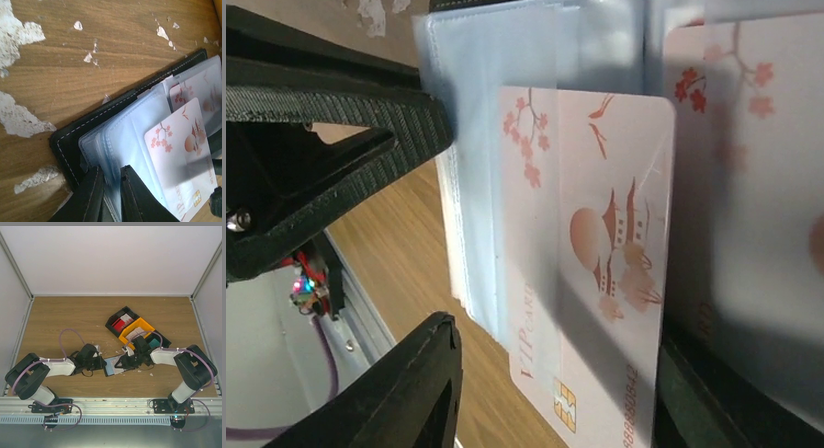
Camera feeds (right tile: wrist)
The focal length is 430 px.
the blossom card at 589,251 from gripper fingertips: 2.4 centimeters.
